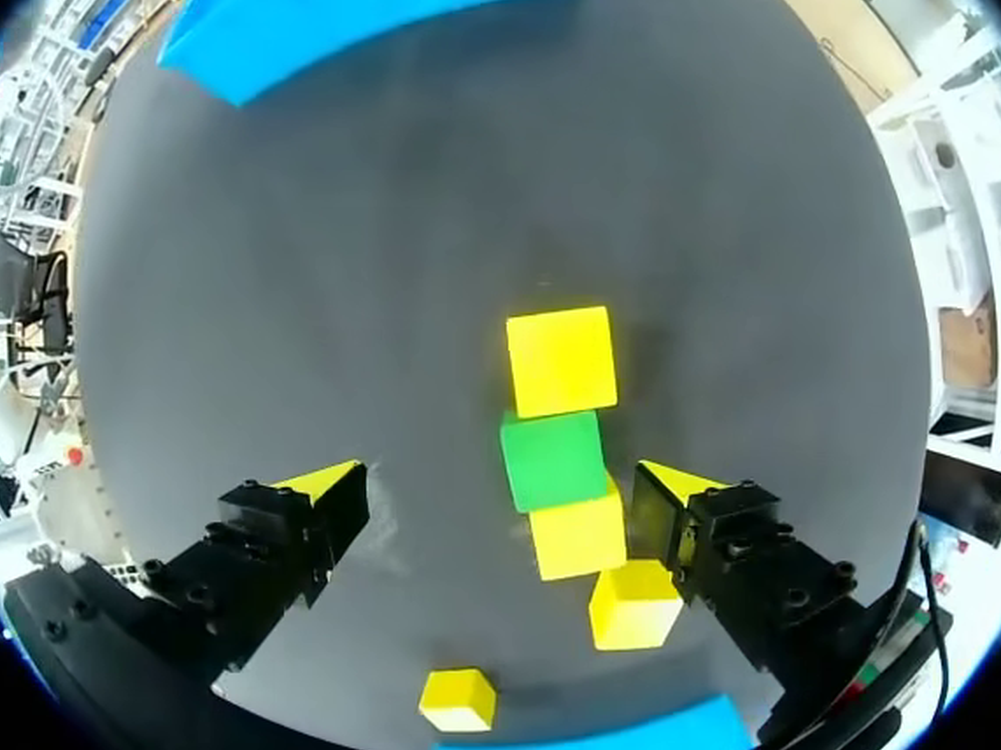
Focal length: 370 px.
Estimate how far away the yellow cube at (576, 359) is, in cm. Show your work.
True size ≈ 2.8 cm
Opposite edges: (512, 368), (612, 355)
Apparent size = √((612 − 512)² + (368 − 355)²) = 101 px
Depth = focal length × true size / apparent size = 370 × 2.8 / 101 = 10.3 cm
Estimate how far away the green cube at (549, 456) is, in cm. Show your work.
True size ≈ 2.7 cm
Opposite edges: (506, 464), (599, 449)
Apparent size = √((599 − 506)² + (464 − 449)²) = 94 px
Depth = focal length × true size / apparent size = 370 × 2.7 / 94 = 10.6 cm
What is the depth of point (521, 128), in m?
0.129
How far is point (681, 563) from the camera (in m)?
0.074
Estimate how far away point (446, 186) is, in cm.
13.2
